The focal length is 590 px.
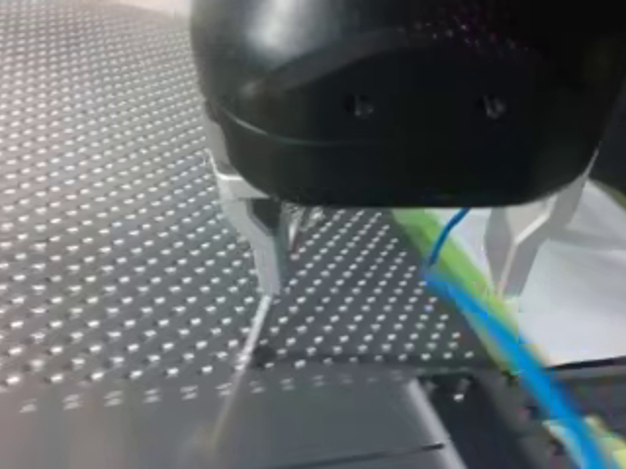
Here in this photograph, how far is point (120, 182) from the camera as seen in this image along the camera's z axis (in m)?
0.486

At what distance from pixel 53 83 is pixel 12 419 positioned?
389mm

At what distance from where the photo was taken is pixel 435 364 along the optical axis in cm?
42.0

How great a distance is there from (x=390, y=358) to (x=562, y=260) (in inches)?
12.11

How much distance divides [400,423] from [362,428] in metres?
0.027

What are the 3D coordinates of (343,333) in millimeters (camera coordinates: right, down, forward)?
(21, 70, 417)

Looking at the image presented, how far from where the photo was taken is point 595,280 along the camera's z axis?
610 mm

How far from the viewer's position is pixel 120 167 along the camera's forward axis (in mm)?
506

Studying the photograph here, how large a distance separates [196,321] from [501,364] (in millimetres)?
229

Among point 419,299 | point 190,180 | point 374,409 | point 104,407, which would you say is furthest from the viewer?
point 190,180

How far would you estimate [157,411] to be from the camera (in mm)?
322

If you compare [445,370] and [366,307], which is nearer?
[445,370]

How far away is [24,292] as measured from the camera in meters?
0.364

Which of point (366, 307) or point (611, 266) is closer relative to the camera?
point (366, 307)

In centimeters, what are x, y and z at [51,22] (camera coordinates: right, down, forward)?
(-29.8, -24.3, 70.9)

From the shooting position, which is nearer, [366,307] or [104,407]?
[104,407]

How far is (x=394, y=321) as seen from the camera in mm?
446

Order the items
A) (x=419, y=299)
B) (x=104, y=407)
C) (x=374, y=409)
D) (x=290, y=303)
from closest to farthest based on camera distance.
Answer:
1. (x=104, y=407)
2. (x=374, y=409)
3. (x=290, y=303)
4. (x=419, y=299)

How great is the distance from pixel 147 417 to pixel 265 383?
0.072 m

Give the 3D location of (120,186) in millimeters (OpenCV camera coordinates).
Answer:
(-153, -38, 484)

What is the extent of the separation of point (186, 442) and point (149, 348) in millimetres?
68

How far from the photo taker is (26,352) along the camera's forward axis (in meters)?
0.328

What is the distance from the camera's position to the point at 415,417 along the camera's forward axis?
0.373m
